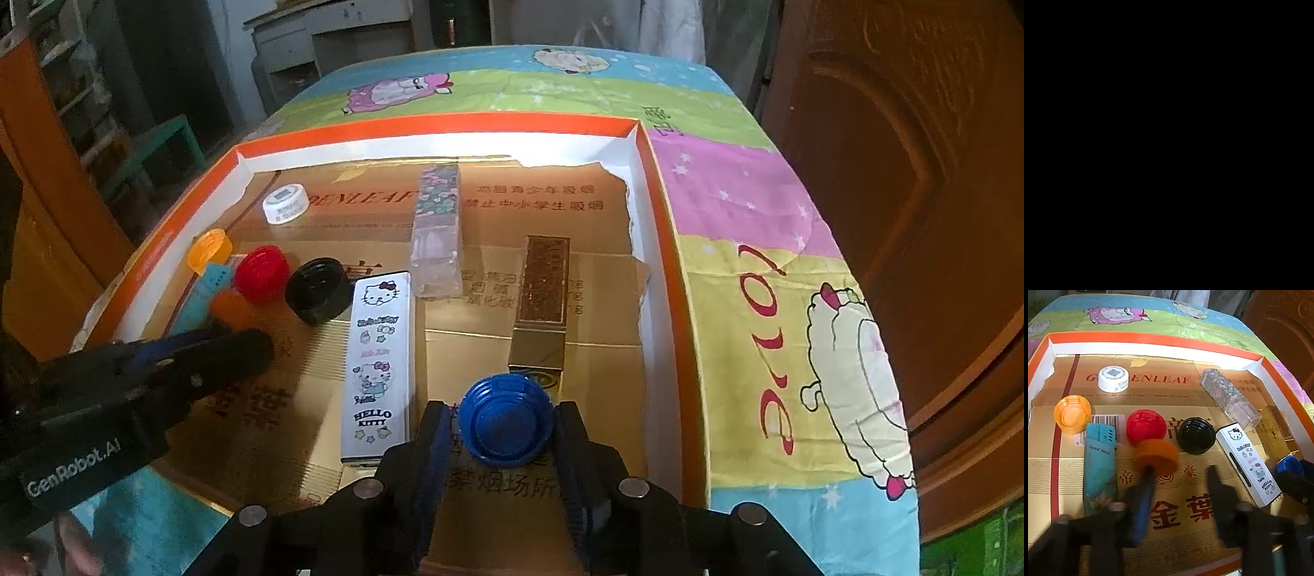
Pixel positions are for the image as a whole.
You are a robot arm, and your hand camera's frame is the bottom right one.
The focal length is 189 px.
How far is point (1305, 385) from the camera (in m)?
0.58
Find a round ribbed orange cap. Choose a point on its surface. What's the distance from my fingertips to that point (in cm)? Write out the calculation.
Where the fingertips would meet: at (1182, 471), depth ≈ 13.1 cm
Round ribbed orange cap: at (1157, 454), depth ≈ 11.3 cm
Ahead = object depth − fingertip depth = 11.3 − 13.1 = -1.8 cm
Right of the fingertips ≈ -1.5 cm
Down from the fingertips ≈ -1.5 cm
Distance = √(ahead² + right² + down²) = √((-1.8)² + (-1.5)² + (-1.5)²) = 2.8 cm
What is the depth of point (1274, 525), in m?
0.07
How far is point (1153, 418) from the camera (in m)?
0.14
